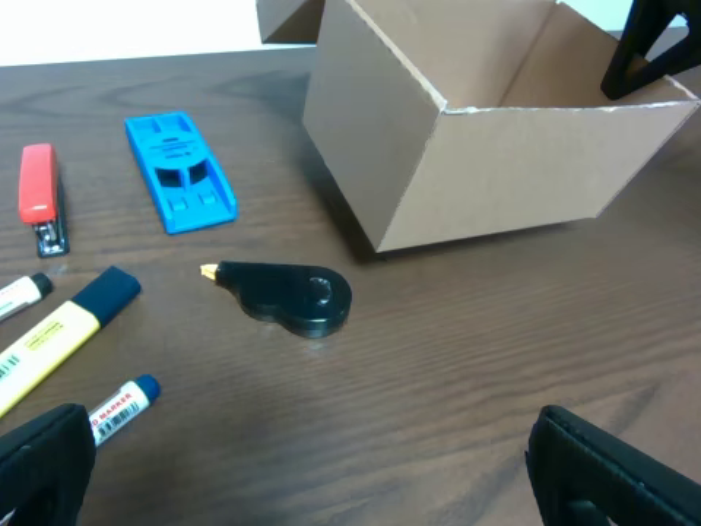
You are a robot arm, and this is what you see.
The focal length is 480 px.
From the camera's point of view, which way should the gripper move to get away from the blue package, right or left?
Right

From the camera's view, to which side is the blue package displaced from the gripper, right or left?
Left

